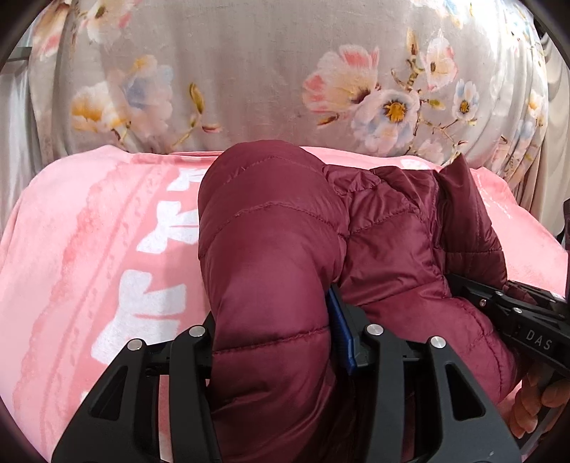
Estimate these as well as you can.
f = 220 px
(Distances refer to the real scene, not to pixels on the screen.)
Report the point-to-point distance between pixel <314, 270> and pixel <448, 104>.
distance from pixel <314, 270> to pixel <448, 104> is roughly 0.697 metres

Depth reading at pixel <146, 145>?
The distance between the lens and pixel <146, 145> is 0.403 metres.

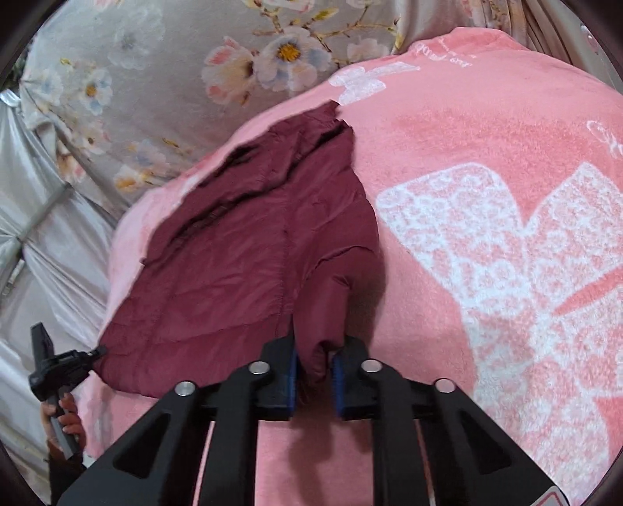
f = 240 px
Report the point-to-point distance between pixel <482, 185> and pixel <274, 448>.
distance from pixel <482, 185> to pixel <274, 448> is roughly 0.231 metres

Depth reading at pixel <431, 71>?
The distance between the lens and pixel <431, 71> is 0.326 metres.

